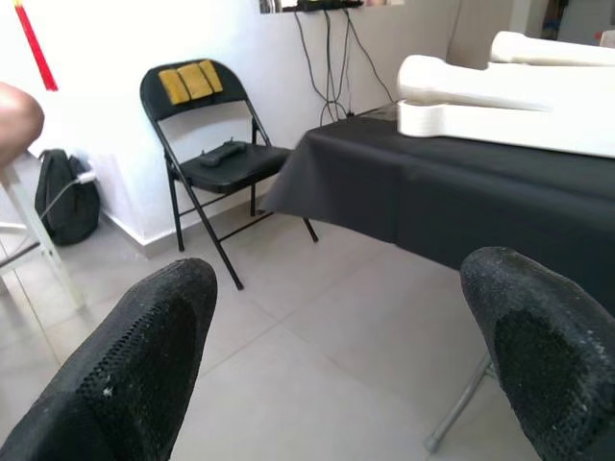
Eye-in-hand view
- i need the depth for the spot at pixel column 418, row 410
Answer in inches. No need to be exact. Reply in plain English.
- The spot at pixel column 418, row 410 lies at roughly 35 in from the camera.
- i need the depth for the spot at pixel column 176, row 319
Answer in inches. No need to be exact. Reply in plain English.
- The spot at pixel column 176, row 319 lies at roughly 3 in from the camera.
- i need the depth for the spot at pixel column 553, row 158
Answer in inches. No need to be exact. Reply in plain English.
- The spot at pixel column 553, row 158 lies at roughly 17 in from the camera.
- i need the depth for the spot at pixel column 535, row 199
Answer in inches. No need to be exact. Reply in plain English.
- The spot at pixel column 535, row 199 lies at roughly 15 in from the camera.
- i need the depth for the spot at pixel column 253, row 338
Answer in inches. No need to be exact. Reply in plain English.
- The spot at pixel column 253, row 338 lies at roughly 43 in from the camera.
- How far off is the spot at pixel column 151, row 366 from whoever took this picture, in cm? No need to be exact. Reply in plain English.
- From where the picture was taken, the spot at pixel column 151, row 366 is about 7 cm away.
